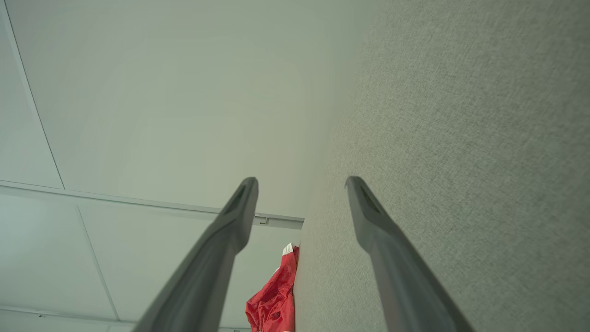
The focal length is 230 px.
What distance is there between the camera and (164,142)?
727mm

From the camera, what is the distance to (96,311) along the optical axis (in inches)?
40.36

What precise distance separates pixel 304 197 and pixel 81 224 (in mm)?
838

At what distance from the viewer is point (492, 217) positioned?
125mm

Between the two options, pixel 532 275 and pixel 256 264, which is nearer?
pixel 532 275

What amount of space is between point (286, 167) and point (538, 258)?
29.08 inches

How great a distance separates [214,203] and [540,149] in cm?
87.3

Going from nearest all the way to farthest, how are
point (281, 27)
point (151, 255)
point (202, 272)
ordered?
point (202, 272)
point (281, 27)
point (151, 255)

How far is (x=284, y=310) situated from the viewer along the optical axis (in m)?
0.502

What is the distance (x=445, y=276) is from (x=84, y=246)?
1189mm

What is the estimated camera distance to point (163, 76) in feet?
2.098

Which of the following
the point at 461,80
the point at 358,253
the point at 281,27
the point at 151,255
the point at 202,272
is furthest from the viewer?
the point at 151,255

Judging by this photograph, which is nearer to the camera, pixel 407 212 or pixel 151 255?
pixel 407 212

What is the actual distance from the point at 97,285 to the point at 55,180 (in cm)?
53.1

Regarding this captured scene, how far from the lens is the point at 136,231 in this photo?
0.850 metres

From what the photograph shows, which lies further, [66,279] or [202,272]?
[66,279]

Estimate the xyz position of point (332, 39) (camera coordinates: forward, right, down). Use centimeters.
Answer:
(62.0, 10.4, -34.2)

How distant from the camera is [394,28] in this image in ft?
0.806

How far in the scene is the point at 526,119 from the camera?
111 mm

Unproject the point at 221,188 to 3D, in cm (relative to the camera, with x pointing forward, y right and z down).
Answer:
(83.1, -26.9, 8.7)

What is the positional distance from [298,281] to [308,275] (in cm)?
8.9

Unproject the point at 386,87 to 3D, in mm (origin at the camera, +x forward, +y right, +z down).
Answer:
(243, 98, -82)

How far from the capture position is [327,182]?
1.288 feet
